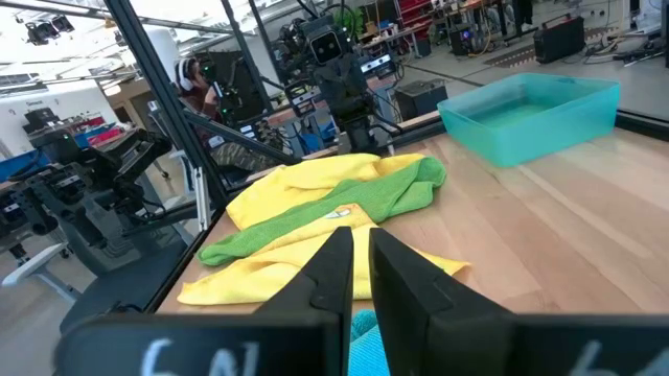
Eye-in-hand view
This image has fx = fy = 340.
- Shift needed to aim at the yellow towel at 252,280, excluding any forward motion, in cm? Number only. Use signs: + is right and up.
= -11.6, -20.5
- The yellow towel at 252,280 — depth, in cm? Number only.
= 43.0
